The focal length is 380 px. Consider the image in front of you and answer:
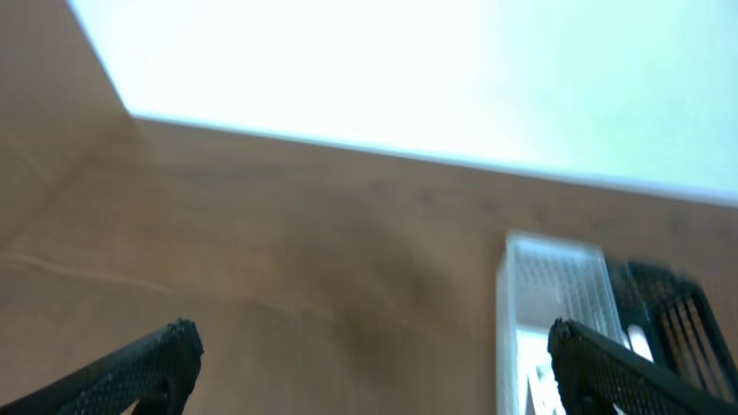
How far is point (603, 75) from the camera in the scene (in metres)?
0.556

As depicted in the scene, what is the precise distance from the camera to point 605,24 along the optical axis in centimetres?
50.4

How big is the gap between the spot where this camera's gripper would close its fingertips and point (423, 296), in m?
0.458

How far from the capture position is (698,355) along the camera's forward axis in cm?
45.2

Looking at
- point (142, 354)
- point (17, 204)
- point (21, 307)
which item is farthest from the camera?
point (17, 204)

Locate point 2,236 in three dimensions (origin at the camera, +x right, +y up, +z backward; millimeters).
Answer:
(-546, -43, -549)

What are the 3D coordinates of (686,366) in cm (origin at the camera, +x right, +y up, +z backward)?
(39.3, -19.7, -46.3)

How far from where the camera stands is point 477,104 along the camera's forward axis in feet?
2.053

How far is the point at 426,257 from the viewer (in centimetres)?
58.0

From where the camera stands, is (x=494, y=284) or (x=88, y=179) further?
(x=88, y=179)

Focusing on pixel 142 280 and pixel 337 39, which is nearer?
pixel 142 280

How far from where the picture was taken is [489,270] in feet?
1.881

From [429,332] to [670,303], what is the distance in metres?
0.328

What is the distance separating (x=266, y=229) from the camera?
59.5cm

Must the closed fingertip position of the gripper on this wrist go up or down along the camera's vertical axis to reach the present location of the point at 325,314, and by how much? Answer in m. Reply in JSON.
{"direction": "down", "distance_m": 0.111}

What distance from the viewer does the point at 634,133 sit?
2.044 ft

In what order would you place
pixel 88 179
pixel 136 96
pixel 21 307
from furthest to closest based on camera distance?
pixel 136 96 > pixel 88 179 > pixel 21 307

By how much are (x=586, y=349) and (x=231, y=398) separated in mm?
458

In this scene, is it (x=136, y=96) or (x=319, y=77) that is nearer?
(x=319, y=77)

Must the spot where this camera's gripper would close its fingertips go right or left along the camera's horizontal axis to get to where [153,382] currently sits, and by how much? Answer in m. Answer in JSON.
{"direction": "left", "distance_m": 0.045}

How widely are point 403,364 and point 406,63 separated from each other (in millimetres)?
443

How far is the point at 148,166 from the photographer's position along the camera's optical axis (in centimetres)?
66.7

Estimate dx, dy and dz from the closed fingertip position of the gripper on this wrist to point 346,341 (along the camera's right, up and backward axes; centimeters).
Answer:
(-3.2, -14.1, -39.4)

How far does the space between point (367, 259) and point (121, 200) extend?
0.419 meters

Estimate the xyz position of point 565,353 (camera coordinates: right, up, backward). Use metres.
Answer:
(0.046, -0.035, -0.088)

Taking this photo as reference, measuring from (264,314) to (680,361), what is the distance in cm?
54.1

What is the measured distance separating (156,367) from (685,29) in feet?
2.232
